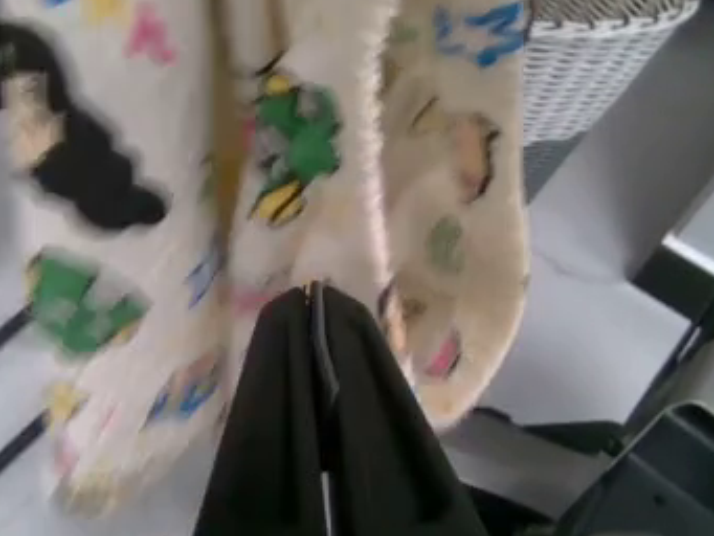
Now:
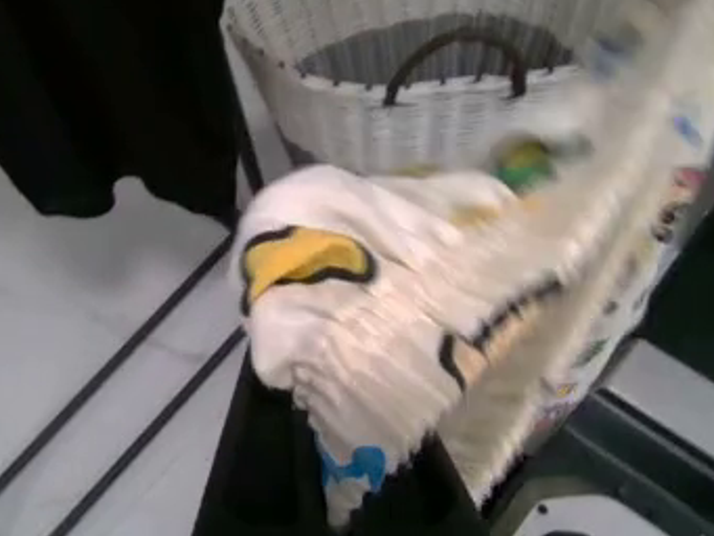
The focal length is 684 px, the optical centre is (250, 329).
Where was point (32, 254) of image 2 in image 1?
out of view
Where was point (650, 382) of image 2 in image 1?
out of view
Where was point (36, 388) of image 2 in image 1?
out of view
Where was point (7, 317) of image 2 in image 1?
out of view
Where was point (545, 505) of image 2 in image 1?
out of view
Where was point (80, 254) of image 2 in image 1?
out of view
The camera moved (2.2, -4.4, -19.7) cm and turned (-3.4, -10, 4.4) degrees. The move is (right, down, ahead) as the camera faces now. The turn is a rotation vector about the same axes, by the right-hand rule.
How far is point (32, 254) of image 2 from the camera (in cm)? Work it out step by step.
Same point in image 1: out of view, so can't triangulate
Estimated depth ≈ 131.8 cm
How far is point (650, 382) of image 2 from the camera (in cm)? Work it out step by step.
Same point in image 1: out of view, so can't triangulate
Estimated depth ≈ 49.6 cm
